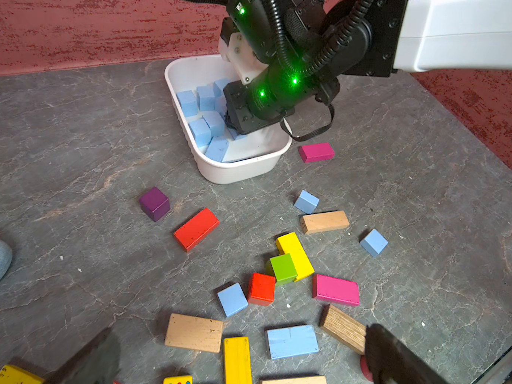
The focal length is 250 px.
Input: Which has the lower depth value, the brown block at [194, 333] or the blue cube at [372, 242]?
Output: the brown block
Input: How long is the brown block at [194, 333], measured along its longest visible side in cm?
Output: 5.9 cm
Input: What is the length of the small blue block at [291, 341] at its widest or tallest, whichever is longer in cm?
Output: 5.9 cm
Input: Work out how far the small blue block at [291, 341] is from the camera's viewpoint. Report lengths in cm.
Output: 29.9 cm
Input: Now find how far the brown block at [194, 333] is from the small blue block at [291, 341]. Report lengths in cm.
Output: 11.5 cm
